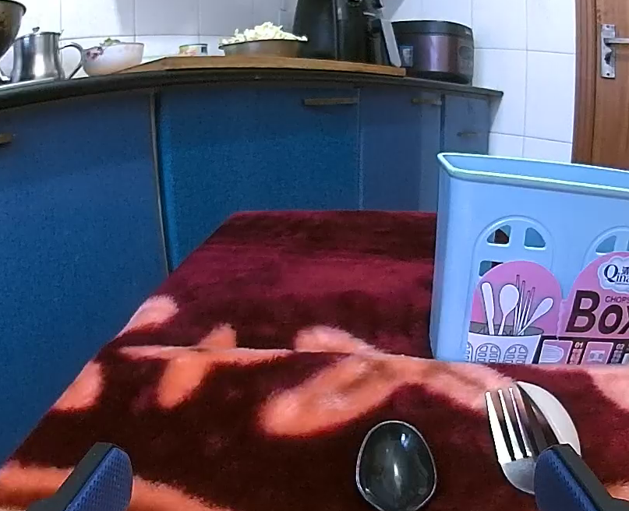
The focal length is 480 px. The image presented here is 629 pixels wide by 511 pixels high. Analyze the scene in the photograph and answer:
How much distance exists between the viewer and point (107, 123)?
0.460m

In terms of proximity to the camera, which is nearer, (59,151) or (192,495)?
(192,495)

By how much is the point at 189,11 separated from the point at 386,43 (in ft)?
1.496

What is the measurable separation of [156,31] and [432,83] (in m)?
0.606

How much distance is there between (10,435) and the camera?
41.7 cm

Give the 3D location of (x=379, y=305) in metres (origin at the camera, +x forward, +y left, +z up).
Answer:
(0.272, -0.037, -0.029)

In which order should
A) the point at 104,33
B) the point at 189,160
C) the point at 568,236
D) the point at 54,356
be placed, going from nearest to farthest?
the point at 568,236 → the point at 54,356 → the point at 189,160 → the point at 104,33

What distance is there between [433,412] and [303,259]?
0.187m

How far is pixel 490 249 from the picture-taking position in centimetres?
18.5

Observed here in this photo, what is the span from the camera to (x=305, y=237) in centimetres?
38.1

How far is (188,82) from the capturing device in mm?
523

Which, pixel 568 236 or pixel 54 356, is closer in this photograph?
pixel 568 236

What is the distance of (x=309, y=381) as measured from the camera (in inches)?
7.39

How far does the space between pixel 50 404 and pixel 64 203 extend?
217mm

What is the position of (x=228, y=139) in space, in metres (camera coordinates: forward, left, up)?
(0.594, 0.109, 0.148)

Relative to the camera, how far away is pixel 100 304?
49.2cm

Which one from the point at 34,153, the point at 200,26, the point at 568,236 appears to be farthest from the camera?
the point at 200,26

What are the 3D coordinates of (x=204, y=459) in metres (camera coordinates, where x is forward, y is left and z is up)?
(0.149, 0.038, -0.068)

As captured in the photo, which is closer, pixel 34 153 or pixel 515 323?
pixel 515 323

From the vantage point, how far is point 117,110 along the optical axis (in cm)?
46.5

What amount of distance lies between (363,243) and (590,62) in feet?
3.651

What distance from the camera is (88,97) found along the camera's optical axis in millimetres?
437

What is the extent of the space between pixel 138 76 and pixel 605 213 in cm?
45.7
